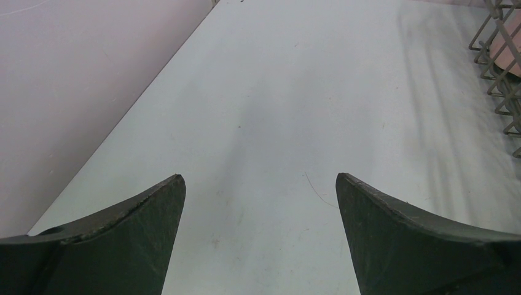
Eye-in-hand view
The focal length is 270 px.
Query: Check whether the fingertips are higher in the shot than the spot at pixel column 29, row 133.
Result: No.
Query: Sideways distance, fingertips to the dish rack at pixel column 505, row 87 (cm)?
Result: Maybe 28.8 cm to the right.
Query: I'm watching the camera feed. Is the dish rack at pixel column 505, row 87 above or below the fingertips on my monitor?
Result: In the frame, the dish rack at pixel column 505, row 87 is above the fingertips.
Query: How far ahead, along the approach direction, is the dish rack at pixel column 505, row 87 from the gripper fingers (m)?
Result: Roughly 0.167 m ahead of the tips.
